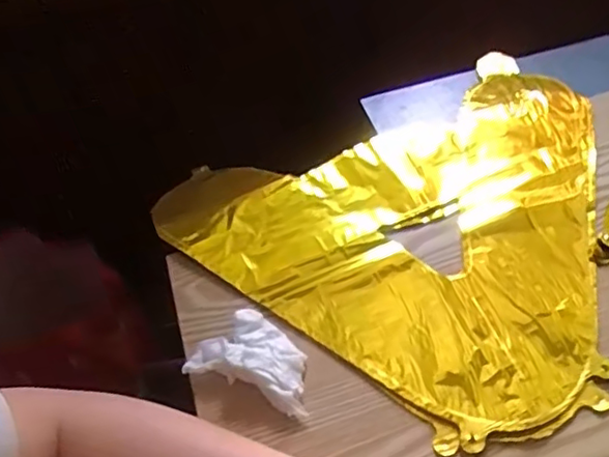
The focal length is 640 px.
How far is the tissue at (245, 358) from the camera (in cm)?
43.4
